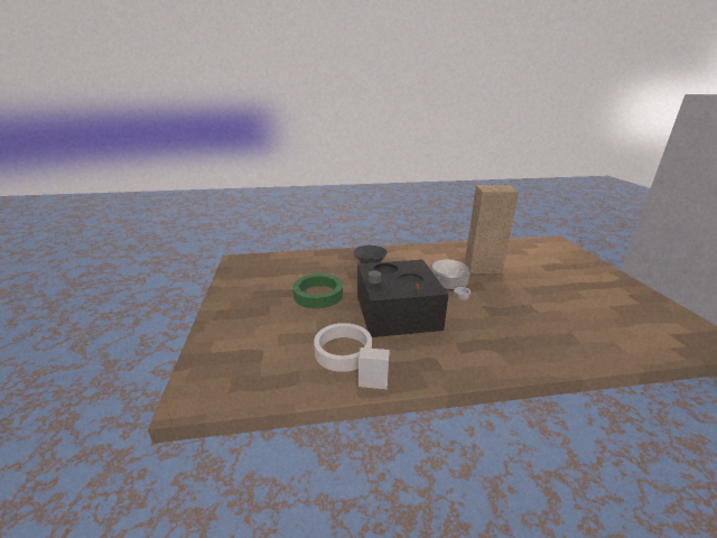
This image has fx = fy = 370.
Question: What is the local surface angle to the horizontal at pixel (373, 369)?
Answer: 90°

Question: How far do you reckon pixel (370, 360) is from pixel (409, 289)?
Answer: 16.9 cm

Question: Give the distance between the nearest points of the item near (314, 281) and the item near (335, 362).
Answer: 9.1 cm

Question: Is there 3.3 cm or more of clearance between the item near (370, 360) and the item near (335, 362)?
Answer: No

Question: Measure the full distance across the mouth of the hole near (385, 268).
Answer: 4.6 cm

